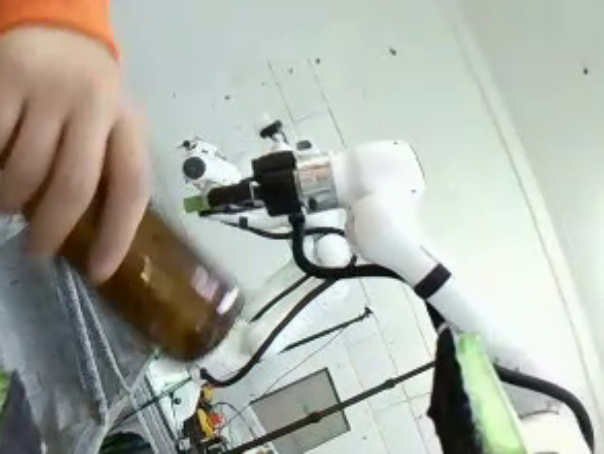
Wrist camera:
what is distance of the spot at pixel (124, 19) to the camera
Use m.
3.50

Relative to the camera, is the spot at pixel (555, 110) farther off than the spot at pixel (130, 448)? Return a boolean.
True

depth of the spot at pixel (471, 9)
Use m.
3.45

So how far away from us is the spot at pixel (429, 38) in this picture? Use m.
3.66

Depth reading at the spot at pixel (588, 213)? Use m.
3.20

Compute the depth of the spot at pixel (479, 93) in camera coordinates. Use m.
3.67

